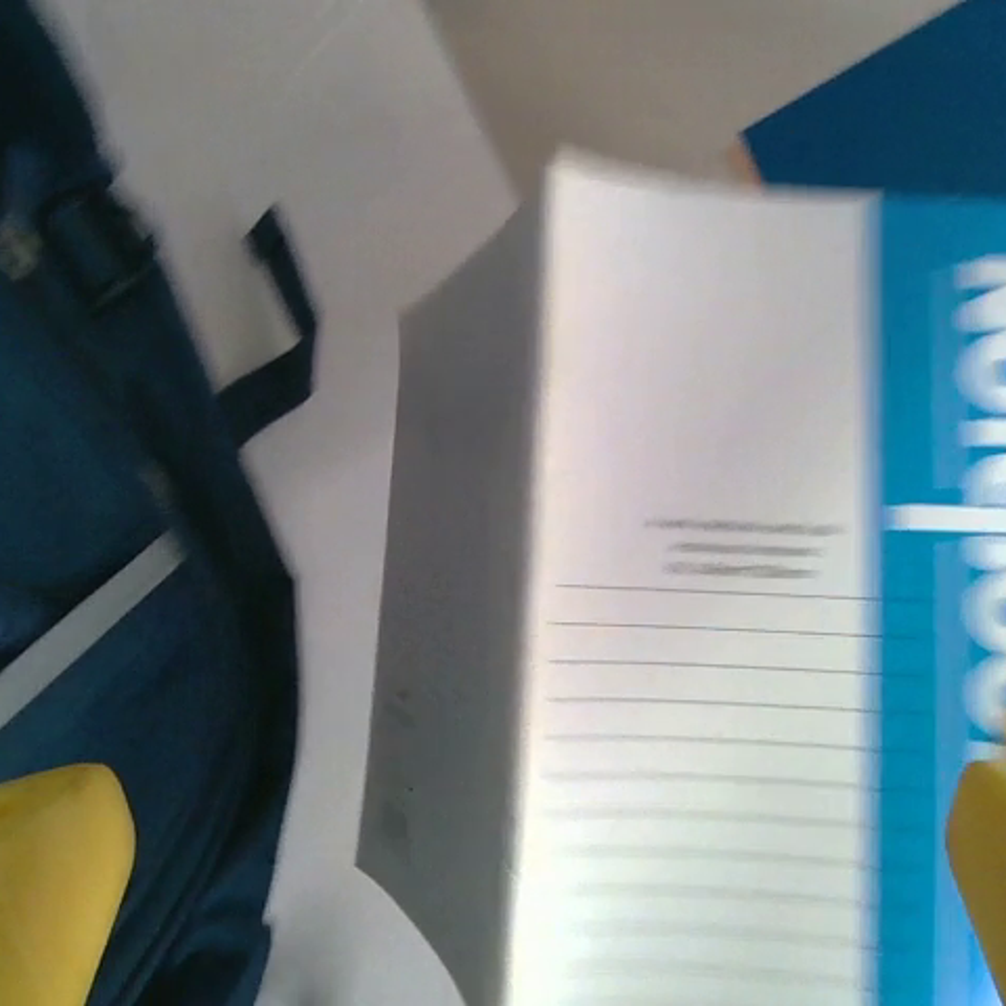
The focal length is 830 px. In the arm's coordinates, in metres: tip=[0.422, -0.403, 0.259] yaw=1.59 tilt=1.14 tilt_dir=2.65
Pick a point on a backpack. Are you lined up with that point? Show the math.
Backpack: at (72, 587)
Going straight down, the gripper lands at: (63, 850)
Error right in the image ≈ -0.011 m
Error up in the image ≈ 0.062 m
Image right, in the arm's axes = (cos(yaw), sin(yaw)) = (cos(1.59), sin(1.59)) = (-0.019, 1.000)
Image up, in the arm's axes = (-sin(yaw), cos(yaw)) = (-1.000, -0.019)
Move = error right × image right + error up × image up = -0.011 × (-0.019, 1.000) + 0.062 × (-1.000, -0.019) = (-0.062, -0.012) m
Target = tip + move = (0.422, -0.403) + (-0.062, -0.012) = (0.360, -0.415) m
Length of the move = √((-0.062)² + (-0.012)²) = 0.063 m
Lined up (within 0.02 m)? 0.063 ≥ 0.02, so no
